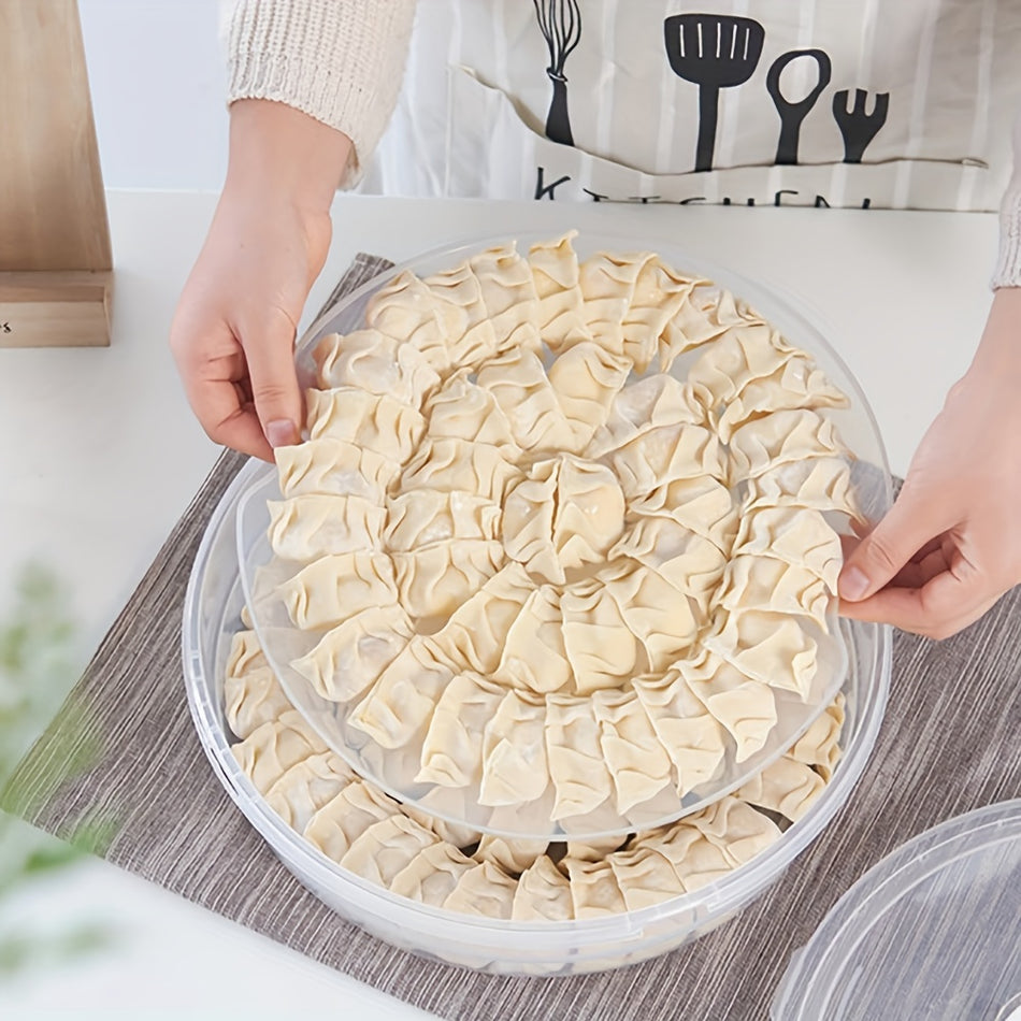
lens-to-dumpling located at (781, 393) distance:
88.6 cm
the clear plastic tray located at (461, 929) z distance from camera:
82.6 cm
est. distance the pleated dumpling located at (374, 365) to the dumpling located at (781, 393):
17.7 cm
